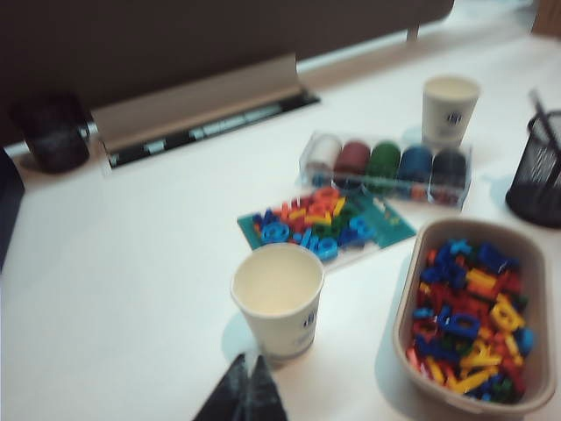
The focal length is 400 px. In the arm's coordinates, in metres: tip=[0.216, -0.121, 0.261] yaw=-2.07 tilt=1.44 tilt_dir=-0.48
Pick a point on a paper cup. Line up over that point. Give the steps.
Paper cup: pixel (277, 282)
Spot straight below the gripper: below the image
Error right in the image ≈ -0.027 m
Error up in the image ≈ 0.197 m
Image right, in the arm's axes = (cos(yaw), sin(yaw)) = (cos(-2.07), sin(-2.07)) = (-0.479, -0.878)
Image up, in the arm's axes = (-sin(yaw), cos(yaw)) = (0.878, -0.479)
Move = error right × image right + error up × image up = -0.027 × (-0.479, -0.878) + 0.197 × (0.878, -0.479) = (0.186, -0.071) m
Goal = tip + move = (0.216, -0.121) + (0.186, -0.071) = (0.402, -0.192) m
Distance to move = √(0.186² + (-0.071)²) = 0.199 m
Lined up before the move (within 0.02 m)? 0.199 ≥ 0.02, so no
